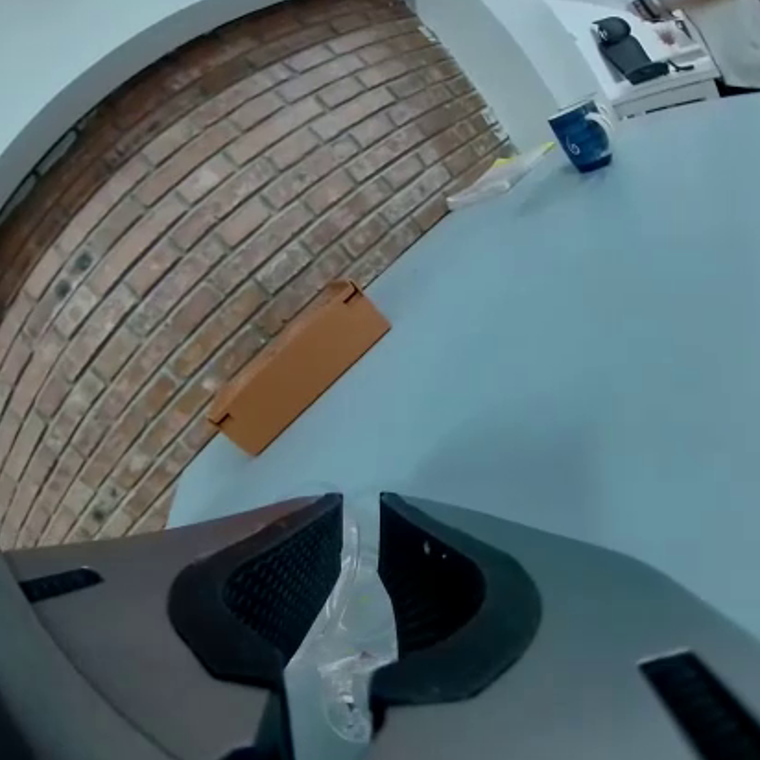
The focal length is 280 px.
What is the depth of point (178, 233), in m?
0.450
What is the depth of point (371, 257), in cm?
58.7
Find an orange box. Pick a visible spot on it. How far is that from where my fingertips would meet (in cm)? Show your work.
Where the fingertips would meet: at (338, 490), depth ≈ 10.7 cm
Orange box: at (320, 345), depth ≈ 32.1 cm
Ahead = object depth - fingertip depth = 32.1 - 10.7 = 21.4 cm
Right of the fingertips ≈ -3.5 cm
Down from the fingertips ≈ -6.9 cm
Total distance = sqrt(ahead^2 + right^2 + down^2) = sqrt(21.4^2 + (-3.5)^2 + (-6.9)^2) = 22.8 cm
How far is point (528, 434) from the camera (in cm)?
13.8
